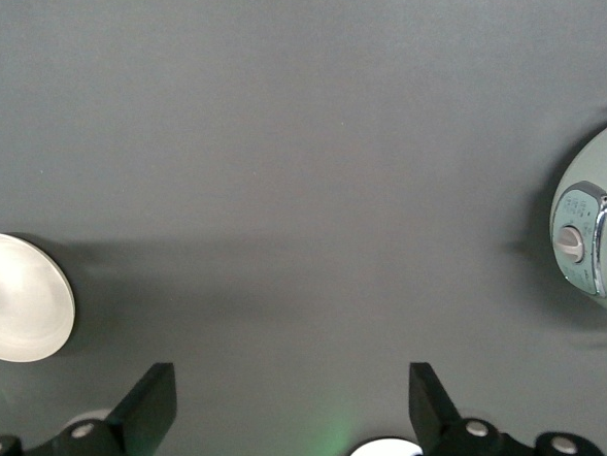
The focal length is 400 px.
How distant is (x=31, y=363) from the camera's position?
0.622 meters

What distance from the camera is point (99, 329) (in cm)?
59.5

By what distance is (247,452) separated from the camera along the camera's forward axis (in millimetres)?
646

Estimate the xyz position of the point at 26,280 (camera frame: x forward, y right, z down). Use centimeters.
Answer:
(57.0, -39.5, 7.4)

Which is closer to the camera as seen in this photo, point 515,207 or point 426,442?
point 426,442

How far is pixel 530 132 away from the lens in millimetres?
471

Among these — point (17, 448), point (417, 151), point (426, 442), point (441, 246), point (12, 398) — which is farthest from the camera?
point (12, 398)

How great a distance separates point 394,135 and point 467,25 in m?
0.142

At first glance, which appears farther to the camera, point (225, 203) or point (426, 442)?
point (225, 203)

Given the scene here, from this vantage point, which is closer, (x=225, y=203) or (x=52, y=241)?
(x=225, y=203)

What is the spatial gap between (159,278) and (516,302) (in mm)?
497

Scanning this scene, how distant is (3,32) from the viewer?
1.577 ft

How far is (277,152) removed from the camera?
0.499m

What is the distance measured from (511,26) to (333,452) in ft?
2.116

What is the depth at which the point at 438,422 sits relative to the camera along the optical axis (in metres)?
0.111

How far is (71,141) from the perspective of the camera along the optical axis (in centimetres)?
51.4

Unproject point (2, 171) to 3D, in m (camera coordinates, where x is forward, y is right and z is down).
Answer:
(0.532, -0.399, -0.074)

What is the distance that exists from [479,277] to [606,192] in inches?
7.37

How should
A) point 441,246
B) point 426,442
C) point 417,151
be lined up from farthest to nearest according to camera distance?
point 441,246 → point 417,151 → point 426,442

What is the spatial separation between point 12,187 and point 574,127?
0.718 m

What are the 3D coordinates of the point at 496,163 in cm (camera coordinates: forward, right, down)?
(48.4, 23.6, -7.9)

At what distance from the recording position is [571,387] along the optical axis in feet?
1.863

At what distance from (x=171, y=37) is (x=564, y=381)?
0.702m
